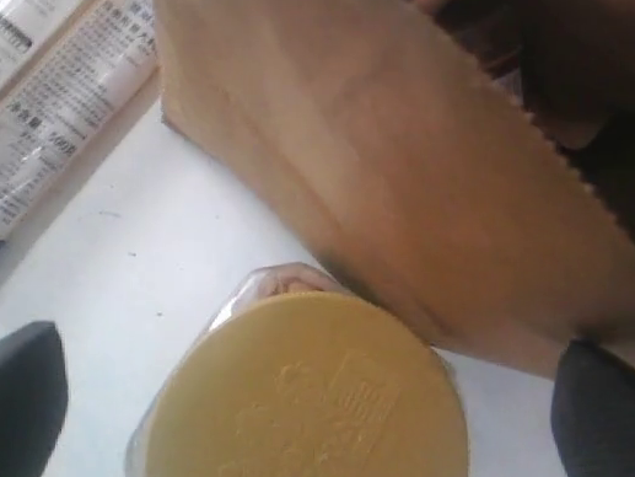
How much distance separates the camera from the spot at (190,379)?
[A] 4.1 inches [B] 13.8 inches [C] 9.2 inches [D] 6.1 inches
[D] 6.1 inches
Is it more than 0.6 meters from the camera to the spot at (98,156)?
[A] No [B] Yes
[A] No
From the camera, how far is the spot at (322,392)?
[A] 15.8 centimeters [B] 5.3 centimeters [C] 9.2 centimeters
[A] 15.8 centimeters
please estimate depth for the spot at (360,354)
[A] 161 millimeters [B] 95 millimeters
[A] 161 millimeters
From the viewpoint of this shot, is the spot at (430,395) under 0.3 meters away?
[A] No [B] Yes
[B] Yes
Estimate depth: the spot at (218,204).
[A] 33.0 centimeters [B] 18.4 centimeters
[A] 33.0 centimeters
